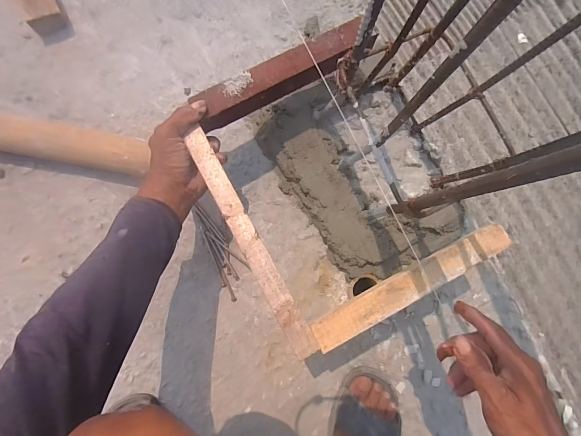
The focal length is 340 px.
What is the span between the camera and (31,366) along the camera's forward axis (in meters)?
0.271

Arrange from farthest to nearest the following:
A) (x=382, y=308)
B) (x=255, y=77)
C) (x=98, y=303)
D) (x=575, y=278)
(x=575, y=278) → (x=255, y=77) → (x=382, y=308) → (x=98, y=303)

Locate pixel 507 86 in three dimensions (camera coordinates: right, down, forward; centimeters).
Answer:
(103.6, -62.8, 155.7)

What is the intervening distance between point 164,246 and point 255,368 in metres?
0.275

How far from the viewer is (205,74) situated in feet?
1.904

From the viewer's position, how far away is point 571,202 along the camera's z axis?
1497 millimetres

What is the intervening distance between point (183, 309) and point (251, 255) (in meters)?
0.224

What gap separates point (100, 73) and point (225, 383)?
0.549 meters

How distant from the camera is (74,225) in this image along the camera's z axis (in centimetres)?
56.6

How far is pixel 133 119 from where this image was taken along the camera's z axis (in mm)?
583

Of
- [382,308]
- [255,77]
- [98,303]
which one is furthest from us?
[255,77]

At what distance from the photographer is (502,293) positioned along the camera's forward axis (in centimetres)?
57.6

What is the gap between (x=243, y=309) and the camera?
562 millimetres

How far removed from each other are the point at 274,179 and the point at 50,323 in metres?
0.358

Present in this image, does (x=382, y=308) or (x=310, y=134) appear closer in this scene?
(x=382, y=308)

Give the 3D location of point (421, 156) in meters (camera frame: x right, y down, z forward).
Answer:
(0.232, -0.108, 0.584)

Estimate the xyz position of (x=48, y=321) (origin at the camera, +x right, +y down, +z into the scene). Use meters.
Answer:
(-0.203, 0.087, 0.301)

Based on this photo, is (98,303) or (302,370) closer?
(98,303)

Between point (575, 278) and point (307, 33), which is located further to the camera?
point (575, 278)

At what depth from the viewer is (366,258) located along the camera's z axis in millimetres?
539

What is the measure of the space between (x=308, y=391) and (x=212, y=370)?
0.159 m

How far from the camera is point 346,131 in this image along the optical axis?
1.914 feet

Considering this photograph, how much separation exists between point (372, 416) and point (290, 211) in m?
0.342
